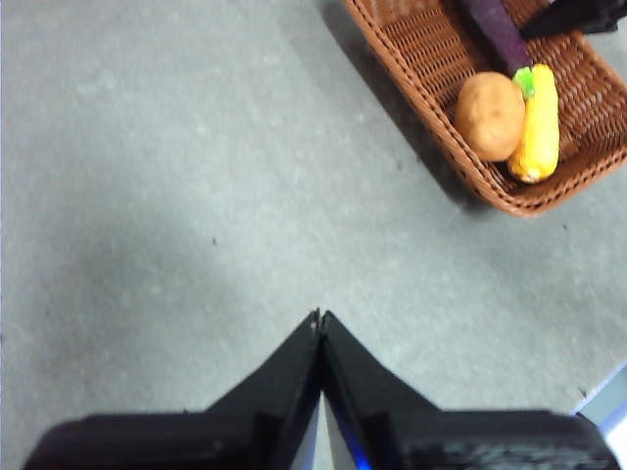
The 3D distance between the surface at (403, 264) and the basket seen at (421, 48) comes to 224 millimeters.
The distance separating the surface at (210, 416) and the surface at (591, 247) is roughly 476 millimeters.
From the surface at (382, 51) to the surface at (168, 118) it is 191 millimeters.
